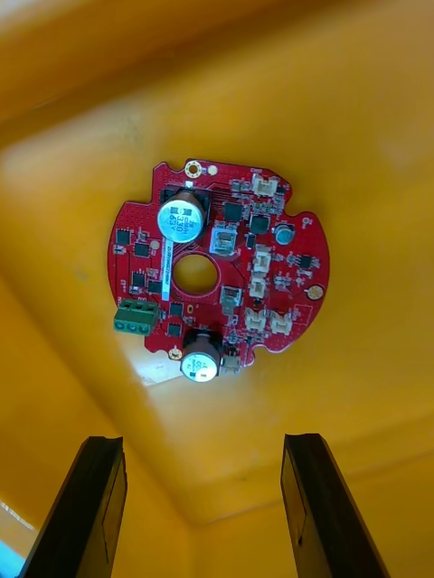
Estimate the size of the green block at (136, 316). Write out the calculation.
Physical size ≈ 1.6 cm
Edge pixels: (117, 313), (156, 320)
Size in the image = √((156 − 117)² + (320 − 313)²) = 40 px
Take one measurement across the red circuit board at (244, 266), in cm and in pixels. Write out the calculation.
Physical size ≈ 9.0 cm
Edge pixels: (109, 243), (327, 280)
Size in the image = √((327 − 109)² + (280 − 243)²) = 221 px
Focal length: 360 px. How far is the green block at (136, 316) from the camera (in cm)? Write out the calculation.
Distance = focal length × physical size / size in the image = 360 × 1.6 / 40 = 14.4 cm
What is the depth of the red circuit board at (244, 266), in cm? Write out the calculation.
Distance = focal length × physical size / size in the image = 360 × 9.0 / 221 = 14.7 cm
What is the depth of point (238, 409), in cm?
19.7
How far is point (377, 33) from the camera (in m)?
0.12
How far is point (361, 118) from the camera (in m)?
0.13
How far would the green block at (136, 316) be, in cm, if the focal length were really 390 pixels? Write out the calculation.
Distance = focal length × physical size / size in the image = 390 × 1.6 / 40 = 15.6 cm
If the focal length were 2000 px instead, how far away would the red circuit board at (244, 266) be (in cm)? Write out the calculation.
Distance = focal length × physical size / size in the image = 2000 × 9.0 / 221 = 81.4 cm
